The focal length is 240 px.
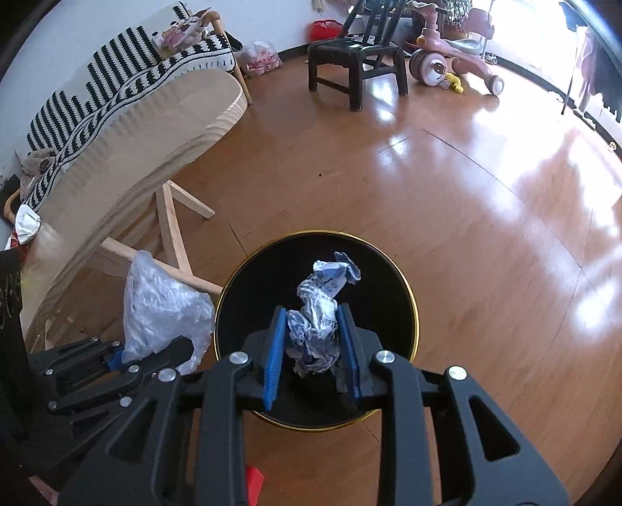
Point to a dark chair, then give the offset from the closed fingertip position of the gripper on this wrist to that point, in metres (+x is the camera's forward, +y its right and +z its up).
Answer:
(353, 58), offset (0.589, 0.168, 0.836)

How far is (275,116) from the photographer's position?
100.6cm

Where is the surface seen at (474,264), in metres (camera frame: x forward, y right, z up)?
(0.503, 0.408, -0.025)

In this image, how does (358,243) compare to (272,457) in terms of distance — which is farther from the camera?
(272,457)

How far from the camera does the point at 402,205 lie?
2.055 feet

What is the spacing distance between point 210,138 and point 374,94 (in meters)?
1.159

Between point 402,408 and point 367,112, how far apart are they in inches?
42.91

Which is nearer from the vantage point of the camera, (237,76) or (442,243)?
(442,243)

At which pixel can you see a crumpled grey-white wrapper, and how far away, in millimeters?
(319,311), 121 millimeters

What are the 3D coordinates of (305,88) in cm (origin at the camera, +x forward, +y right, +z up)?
(113.8, -4.0, 96.3)

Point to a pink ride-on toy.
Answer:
[446,62]

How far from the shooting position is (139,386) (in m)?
0.089

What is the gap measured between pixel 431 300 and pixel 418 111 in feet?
2.830

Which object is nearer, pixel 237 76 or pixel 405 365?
pixel 405 365

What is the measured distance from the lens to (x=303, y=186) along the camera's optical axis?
72.6cm

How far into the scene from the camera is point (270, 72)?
1.457 m

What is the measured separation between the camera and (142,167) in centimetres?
15.3

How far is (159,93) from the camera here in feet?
1.095

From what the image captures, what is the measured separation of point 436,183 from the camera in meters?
0.642

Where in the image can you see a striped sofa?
(116,74)

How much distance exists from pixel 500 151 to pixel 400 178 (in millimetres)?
522

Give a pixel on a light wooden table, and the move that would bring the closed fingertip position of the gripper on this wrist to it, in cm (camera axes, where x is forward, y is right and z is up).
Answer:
(163,129), offset (5.7, -15.6, 16.7)
